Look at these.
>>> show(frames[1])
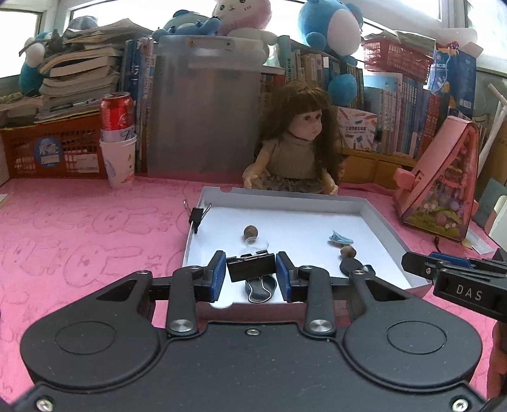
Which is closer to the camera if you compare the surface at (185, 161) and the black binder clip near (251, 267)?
the black binder clip near (251, 267)
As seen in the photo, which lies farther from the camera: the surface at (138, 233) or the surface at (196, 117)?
the surface at (196, 117)
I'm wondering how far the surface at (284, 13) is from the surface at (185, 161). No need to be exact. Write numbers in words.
forty-nine centimetres
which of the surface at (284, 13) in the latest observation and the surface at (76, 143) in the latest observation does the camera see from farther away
the surface at (284, 13) in the latest observation
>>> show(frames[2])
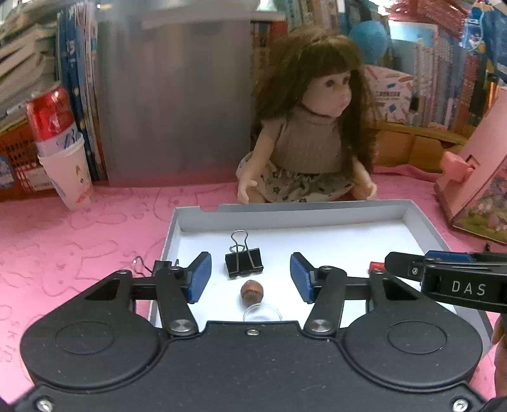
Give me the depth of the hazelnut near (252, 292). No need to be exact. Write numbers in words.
nineteen centimetres
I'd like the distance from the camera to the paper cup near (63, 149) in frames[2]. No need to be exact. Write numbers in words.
twenty-three centimetres
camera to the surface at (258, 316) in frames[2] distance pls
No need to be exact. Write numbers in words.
eighteen centimetres
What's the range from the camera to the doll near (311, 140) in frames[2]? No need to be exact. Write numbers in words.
twenty-eight centimetres
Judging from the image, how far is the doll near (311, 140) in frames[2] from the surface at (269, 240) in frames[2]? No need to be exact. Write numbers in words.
thirteen centimetres
